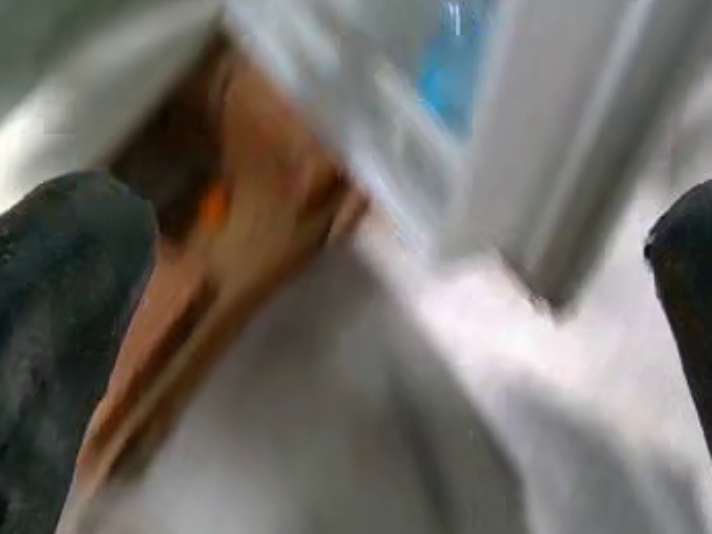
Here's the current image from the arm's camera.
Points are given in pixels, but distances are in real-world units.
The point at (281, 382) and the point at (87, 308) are 799 millimeters apart.
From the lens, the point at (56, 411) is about 77 millimeters away.
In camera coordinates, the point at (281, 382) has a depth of 872 millimeters.
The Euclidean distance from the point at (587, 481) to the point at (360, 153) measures 454 millimeters.
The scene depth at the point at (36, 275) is 73 millimeters.
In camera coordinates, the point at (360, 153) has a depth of 576 millimeters.
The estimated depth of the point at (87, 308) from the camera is 82 millimeters.
